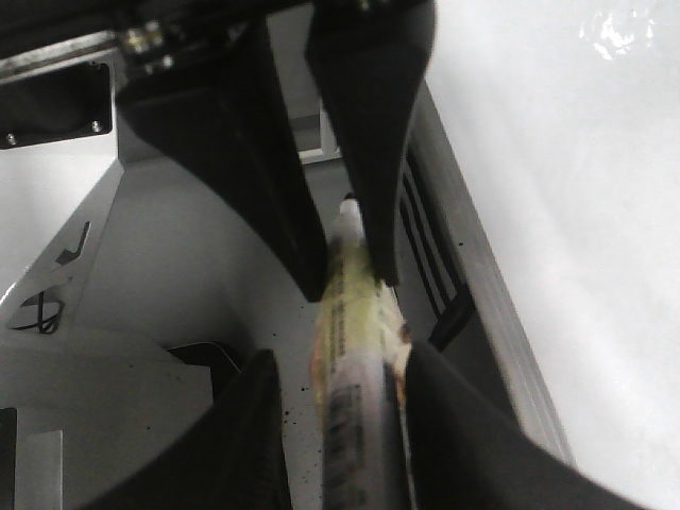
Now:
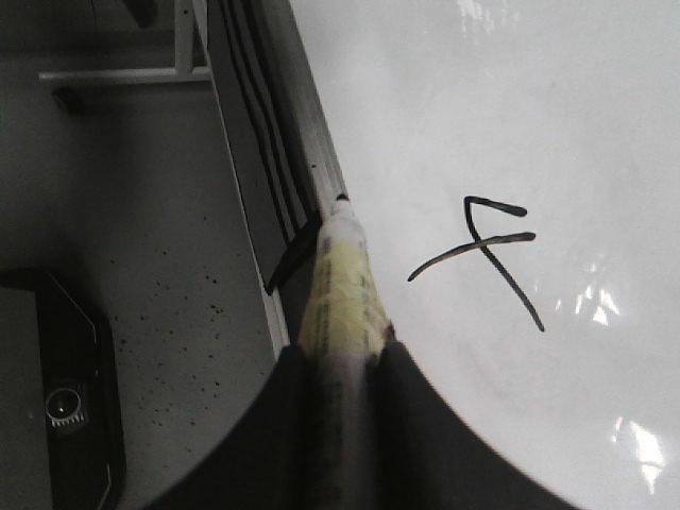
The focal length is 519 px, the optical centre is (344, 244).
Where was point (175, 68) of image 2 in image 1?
[323, 152]
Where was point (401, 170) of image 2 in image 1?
[558, 242]
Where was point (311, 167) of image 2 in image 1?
[458, 245]
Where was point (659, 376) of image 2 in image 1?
out of view
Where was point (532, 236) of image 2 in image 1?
out of view
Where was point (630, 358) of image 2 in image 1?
out of view
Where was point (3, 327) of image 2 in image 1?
[186, 402]
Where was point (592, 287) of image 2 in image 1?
out of view
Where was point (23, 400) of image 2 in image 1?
hidden
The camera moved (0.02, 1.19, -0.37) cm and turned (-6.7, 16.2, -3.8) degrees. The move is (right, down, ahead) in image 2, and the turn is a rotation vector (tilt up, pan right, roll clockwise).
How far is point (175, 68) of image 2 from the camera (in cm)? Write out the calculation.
In image 1: (323, 152)
Lens distortion: small
Without the rotation = (323, 152) rotated by (6.7, -16.2, 3.8) degrees = (176, 74)
Disparity in y = 74 − 68 = 6 px, too small to triangulate
Estimated depth ≈ 115.6 cm
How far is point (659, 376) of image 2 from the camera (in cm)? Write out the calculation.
In image 1: out of view, so can't triangulate
Estimated depth ≈ 21.7 cm
